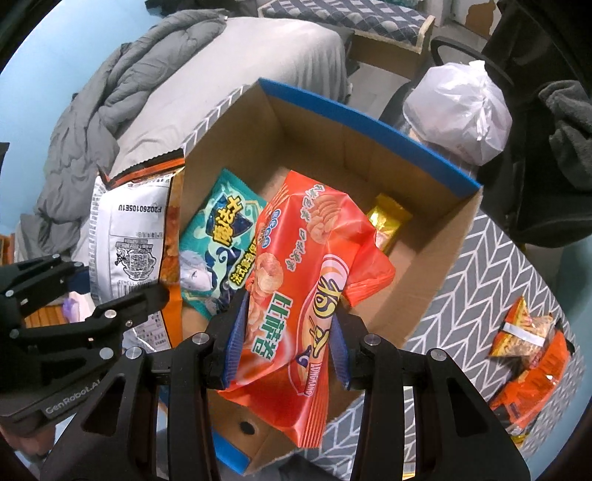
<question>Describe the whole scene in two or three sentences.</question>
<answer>A black two-jawed gripper is holding a red snack packet over an open cardboard box with a blue rim, and a teal packet and a yellow one are visible in the box. The box sits on a surface covered with a grey and white zigzag pattern, with more snack packets off to the right. Behind it are a bed with a rumpled grey blanket and a black chair with a white plastic bag on it.</answer>
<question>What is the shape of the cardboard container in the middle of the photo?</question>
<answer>Rectangular, with an open top</answer>
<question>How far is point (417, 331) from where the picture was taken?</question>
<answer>7.6 in</answer>
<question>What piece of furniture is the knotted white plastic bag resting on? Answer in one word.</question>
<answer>Chair</answer>
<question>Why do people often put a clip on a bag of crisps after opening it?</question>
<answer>A clip keeps out air and moisture so the crisps stay crunchy for longer.</answer>
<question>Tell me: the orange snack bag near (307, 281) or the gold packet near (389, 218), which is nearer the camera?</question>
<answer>the orange snack bag</answer>
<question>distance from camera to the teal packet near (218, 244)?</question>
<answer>8.9 in</answer>
